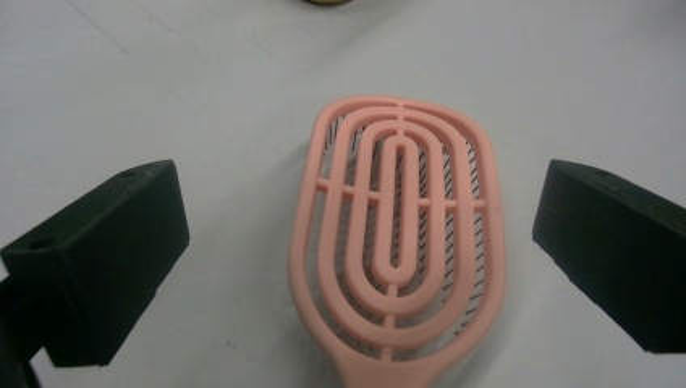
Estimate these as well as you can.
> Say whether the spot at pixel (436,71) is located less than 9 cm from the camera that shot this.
no
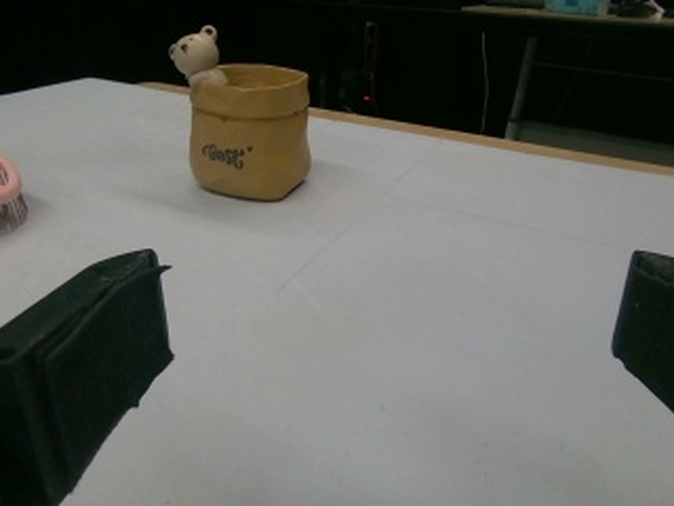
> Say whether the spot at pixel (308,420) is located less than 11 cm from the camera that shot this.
no
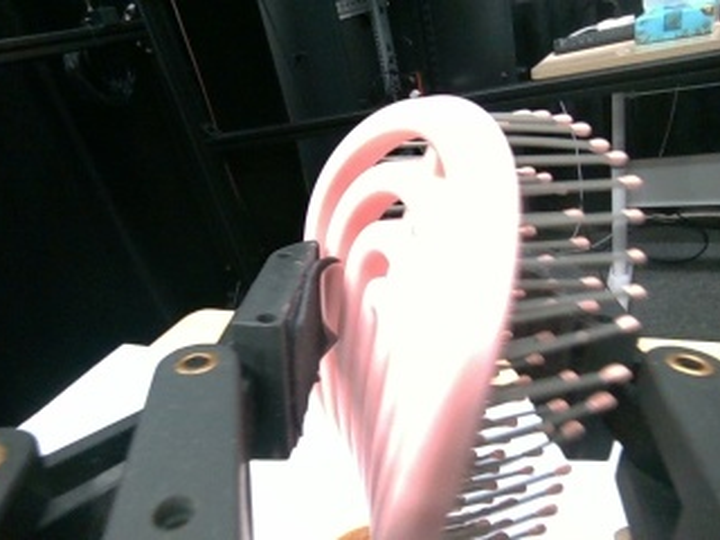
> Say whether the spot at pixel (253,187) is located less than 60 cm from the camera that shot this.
no
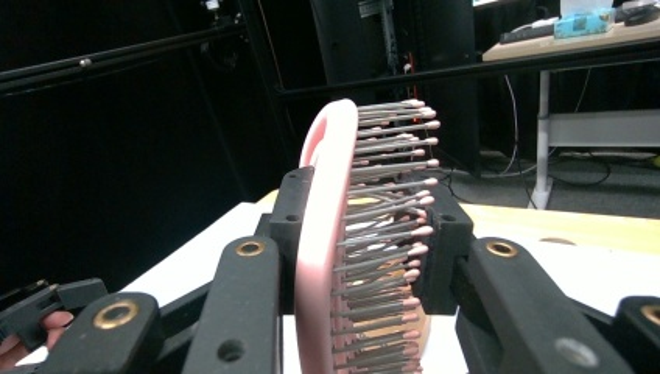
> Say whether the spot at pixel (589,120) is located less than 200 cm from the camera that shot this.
yes
